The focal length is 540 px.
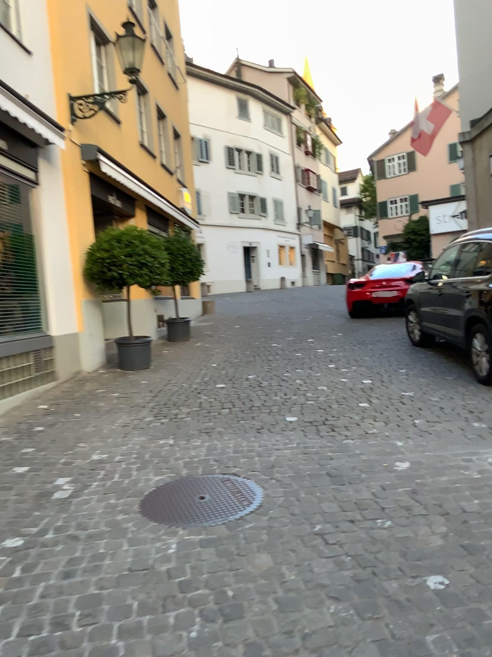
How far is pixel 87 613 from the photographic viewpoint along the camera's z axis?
85.2 inches

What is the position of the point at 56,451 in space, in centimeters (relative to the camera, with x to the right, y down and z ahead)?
(-147, 102, 423)

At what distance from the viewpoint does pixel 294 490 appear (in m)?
3.25

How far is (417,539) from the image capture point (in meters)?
2.62

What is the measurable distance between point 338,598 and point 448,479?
4.81ft

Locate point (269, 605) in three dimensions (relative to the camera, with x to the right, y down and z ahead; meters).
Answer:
(0.10, 1.12, 2.14)

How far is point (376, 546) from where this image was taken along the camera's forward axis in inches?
101

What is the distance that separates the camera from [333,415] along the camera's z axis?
15.7ft

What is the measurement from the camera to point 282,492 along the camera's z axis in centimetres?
322

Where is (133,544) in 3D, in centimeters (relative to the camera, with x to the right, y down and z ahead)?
(-56, 111, 270)

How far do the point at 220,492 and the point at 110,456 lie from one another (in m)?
1.16

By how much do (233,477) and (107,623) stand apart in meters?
1.48

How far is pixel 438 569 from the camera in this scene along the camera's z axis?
2.35m

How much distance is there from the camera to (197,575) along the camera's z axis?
2383 mm

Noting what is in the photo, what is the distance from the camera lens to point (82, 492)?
3.41 metres
